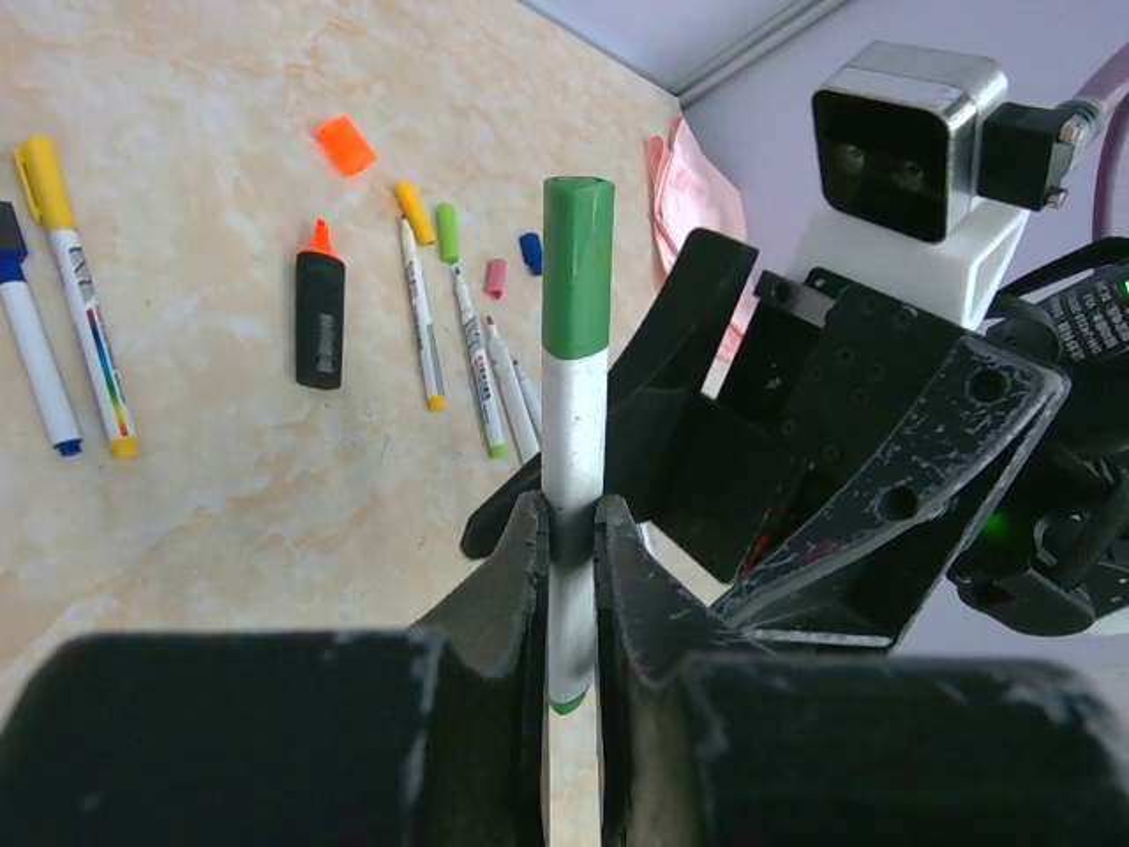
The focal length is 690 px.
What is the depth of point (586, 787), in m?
0.431
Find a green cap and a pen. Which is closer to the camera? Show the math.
Green cap: at (577, 202), depth: about 11.1 cm
Pen: at (37, 159), depth: about 28.5 cm
Compare the depths: 11.1 < 28.5
Answer: green cap
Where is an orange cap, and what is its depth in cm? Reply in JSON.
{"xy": [339, 136], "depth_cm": 41.8}
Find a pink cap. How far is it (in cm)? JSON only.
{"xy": [496, 269], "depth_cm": 50.3}
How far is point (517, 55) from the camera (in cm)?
62.6
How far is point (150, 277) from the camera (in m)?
0.316
